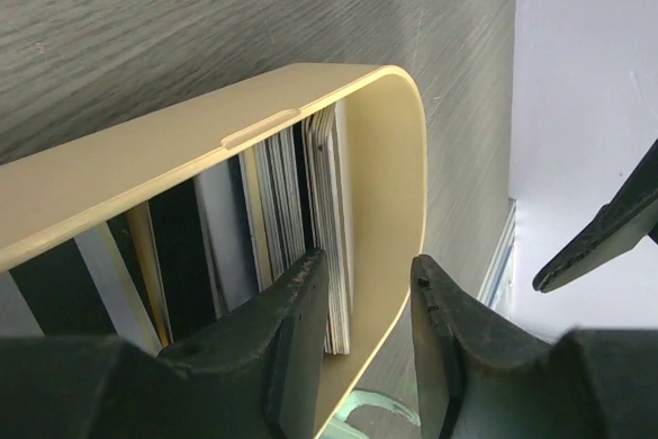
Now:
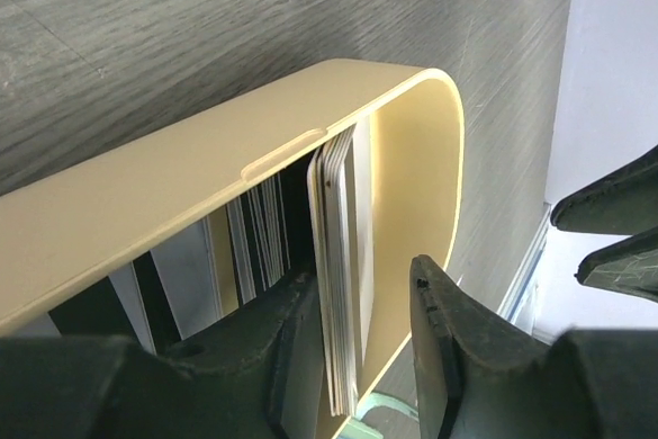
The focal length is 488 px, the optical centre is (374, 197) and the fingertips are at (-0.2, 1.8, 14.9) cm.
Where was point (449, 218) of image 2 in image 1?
[418, 211]
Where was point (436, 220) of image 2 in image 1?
[406, 211]
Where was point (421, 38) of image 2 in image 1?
[372, 28]
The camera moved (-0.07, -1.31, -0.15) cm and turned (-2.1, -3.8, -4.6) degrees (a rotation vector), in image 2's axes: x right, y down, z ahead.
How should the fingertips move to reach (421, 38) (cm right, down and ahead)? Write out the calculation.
Match in image 1: (372, 28)
Lens distortion: small
Corrected for the turn = (372, 28) rotated by (2.1, 3.8, 4.6) degrees = (419, 9)
Disparity in y = 9 - 38 = -29 px
Pixels from centre = 9 - 197 = -188 px
Depth = (focal length × move down - pixels from centre × move ahead) / disparity = (488 × (-1.31) - (-188) × (-0.15)) / (-29) = (-639.28 - 28.2) / (-29) = -667.48 / (-29) = 23.0 cm
Right of the camera = (x - centre x) × depth / focal length = (421 - 374) × 23.0 / 488 = 2.2 cm
Down from the camera = (y - centre y) × depth / focal length = (38 - 197) × 23.0 / 488 = -7.5 cm
Offset = (right, down, depth) - fingertips = (2.2, -7.5, 23.0) - (-0.2, 1.8, 14.9) = (2.4, -9.3, 8.1) cm
Between the fingers? no
